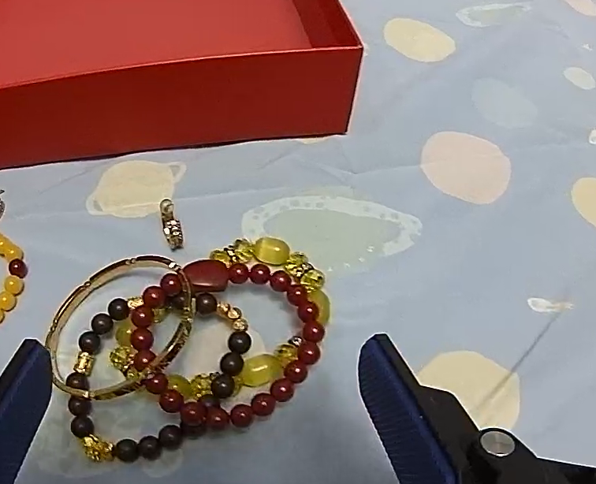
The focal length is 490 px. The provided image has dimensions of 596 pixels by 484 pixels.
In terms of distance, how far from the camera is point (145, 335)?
0.15m

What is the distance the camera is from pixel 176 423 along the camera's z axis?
15.3 centimetres

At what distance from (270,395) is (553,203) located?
165 mm

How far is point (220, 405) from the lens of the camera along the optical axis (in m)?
0.16

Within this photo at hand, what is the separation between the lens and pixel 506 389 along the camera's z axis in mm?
166

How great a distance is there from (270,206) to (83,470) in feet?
0.42

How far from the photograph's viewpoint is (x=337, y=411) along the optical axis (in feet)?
0.53

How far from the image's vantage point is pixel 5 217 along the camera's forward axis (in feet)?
0.63

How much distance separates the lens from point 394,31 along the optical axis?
0.943 feet

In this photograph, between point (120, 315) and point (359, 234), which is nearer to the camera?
point (120, 315)

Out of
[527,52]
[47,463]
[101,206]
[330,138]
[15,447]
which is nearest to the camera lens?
[15,447]

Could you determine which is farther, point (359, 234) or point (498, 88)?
point (498, 88)

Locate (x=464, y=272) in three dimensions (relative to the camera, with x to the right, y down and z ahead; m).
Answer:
(0.069, 0.013, 0.194)

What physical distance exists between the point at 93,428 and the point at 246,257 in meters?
0.09

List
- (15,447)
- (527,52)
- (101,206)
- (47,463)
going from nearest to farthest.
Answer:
(15,447)
(47,463)
(101,206)
(527,52)

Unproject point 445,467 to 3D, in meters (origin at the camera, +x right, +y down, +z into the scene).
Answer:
(0.027, 0.038, 0.075)

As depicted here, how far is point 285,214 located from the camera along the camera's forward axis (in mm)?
203

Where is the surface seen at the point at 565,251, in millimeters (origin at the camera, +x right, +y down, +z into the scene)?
(125, 6, 203)

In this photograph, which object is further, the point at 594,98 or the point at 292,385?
the point at 594,98

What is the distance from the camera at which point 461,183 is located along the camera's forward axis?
0.22 metres

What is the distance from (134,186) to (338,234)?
0.298ft

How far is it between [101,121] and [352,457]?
0.547 ft

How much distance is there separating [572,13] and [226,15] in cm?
29.4
